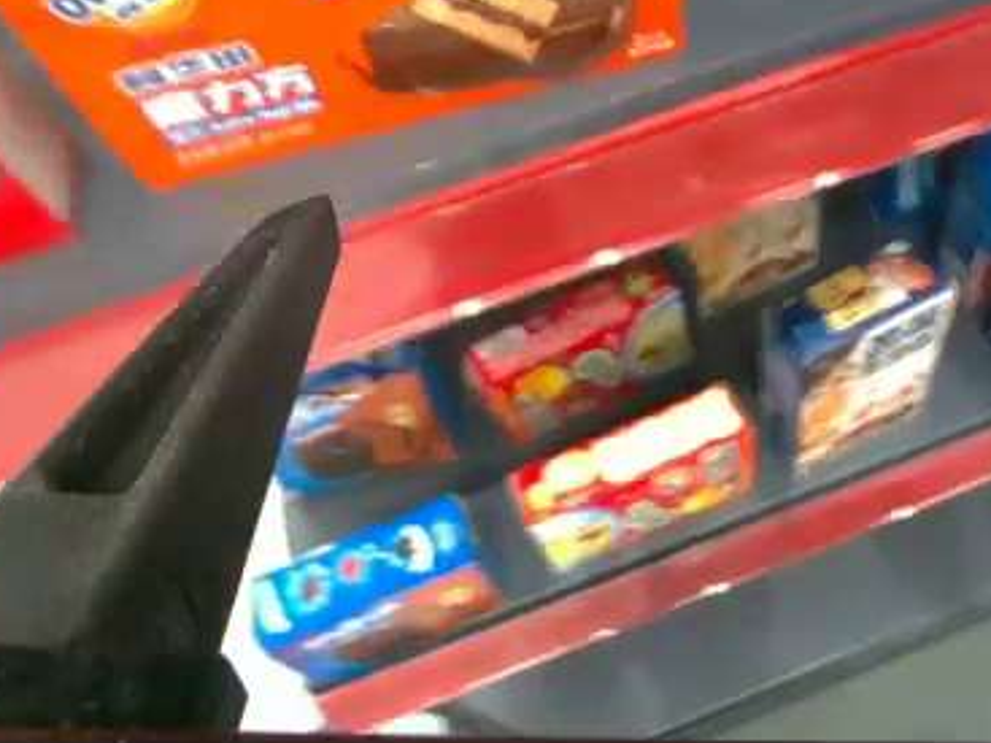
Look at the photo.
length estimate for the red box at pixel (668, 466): 14.9 cm.
